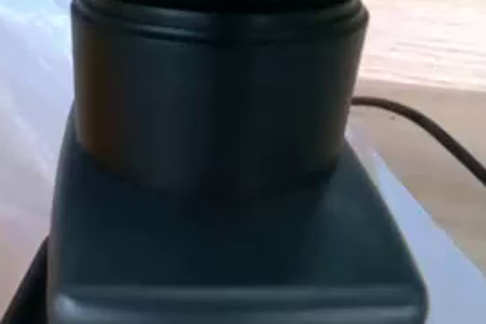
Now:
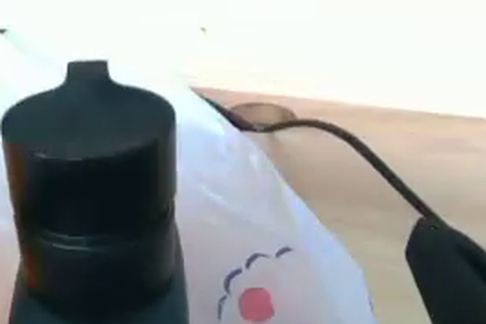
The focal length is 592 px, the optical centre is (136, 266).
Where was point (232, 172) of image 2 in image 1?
hidden
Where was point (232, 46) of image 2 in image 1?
hidden
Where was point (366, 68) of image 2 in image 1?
[420, 43]
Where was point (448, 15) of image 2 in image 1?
out of view
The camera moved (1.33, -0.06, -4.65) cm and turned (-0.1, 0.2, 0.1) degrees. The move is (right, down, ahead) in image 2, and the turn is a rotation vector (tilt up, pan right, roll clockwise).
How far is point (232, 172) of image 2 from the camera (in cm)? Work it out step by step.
In image 1: hidden, so can't triangulate
Depth ≈ 18.2 cm
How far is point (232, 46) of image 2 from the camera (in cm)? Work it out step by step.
In image 1: hidden, so can't triangulate
Depth ≈ 42.6 cm
